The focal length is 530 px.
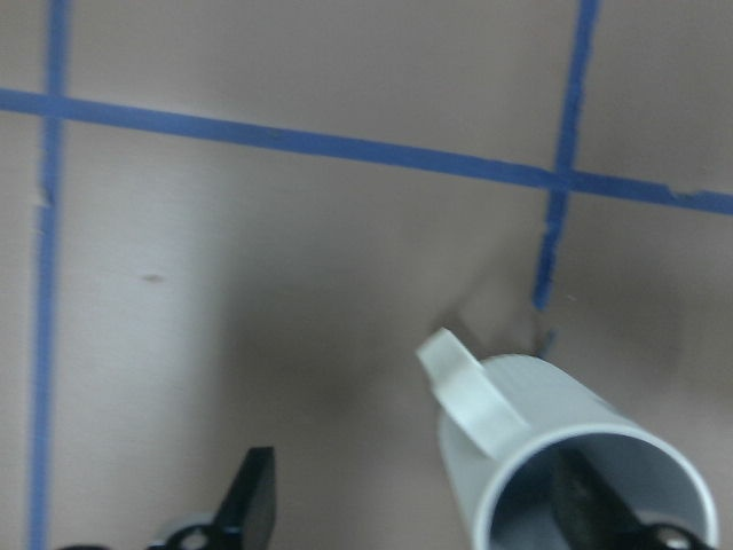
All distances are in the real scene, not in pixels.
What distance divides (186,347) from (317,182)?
0.111 metres

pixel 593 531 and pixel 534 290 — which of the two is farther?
pixel 534 290

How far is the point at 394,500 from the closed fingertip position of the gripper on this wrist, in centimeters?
15.1

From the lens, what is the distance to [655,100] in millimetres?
269

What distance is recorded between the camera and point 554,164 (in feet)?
0.892

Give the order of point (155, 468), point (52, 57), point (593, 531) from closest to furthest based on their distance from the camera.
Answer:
point (593, 531), point (52, 57), point (155, 468)

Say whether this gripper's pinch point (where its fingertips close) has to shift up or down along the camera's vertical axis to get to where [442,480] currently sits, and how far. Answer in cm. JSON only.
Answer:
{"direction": "down", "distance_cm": 5.5}

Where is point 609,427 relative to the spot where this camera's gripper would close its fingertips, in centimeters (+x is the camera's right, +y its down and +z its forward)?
(8.0, 0.1, 4.5)

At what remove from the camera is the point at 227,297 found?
0.277 metres

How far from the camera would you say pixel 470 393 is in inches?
8.90

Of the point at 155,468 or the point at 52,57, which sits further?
the point at 155,468

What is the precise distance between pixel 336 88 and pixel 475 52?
0.235 ft

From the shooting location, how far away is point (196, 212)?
270 millimetres

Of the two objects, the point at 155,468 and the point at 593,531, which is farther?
the point at 155,468

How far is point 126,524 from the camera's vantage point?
0.292 metres

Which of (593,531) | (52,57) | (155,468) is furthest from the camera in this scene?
(155,468)

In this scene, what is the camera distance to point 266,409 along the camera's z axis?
28.6 cm

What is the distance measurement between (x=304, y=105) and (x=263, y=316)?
109mm

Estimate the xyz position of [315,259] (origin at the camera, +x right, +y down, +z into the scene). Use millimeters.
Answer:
(-28, -9, 275)

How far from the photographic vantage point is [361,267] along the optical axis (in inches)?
10.88

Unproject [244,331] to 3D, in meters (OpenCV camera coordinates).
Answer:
(-0.066, 0.029, 0.279)

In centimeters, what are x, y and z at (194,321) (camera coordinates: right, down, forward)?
(-9.2, 2.3, 27.8)

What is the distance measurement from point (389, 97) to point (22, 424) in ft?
0.848

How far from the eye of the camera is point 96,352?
0.278 m

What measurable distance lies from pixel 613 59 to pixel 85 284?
29.2 cm

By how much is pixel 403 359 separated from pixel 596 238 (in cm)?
11.9

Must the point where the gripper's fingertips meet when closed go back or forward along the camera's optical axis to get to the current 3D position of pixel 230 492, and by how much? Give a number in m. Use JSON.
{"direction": "back", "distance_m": 0.036}
